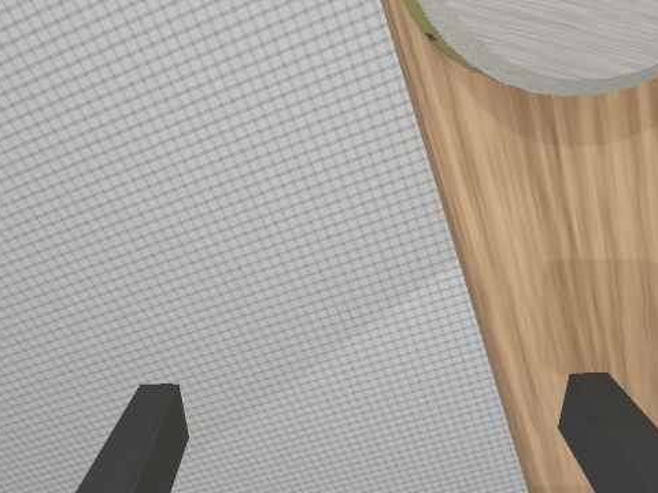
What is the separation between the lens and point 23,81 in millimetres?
916

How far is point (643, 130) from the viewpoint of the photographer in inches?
5.59

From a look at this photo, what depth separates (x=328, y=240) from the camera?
1.04 metres

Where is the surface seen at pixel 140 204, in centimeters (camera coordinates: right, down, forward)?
(-39.3, -8.7, 101.6)

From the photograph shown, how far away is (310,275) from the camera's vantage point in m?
1.08

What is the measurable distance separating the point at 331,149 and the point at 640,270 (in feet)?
2.71

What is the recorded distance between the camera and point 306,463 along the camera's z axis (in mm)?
1327

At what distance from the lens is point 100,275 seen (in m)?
1.09

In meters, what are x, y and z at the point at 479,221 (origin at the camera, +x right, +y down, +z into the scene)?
(0.048, -0.008, 0.155)

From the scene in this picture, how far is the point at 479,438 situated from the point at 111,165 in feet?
3.65

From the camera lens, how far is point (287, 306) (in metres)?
1.11

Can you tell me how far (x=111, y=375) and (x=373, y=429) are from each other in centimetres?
67.8

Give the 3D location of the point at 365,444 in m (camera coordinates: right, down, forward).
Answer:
(0.098, 0.529, 1.292)

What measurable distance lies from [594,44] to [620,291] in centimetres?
9.7

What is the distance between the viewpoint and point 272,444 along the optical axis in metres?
1.30

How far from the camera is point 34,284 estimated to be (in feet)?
3.62

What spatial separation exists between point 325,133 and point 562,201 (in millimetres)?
823
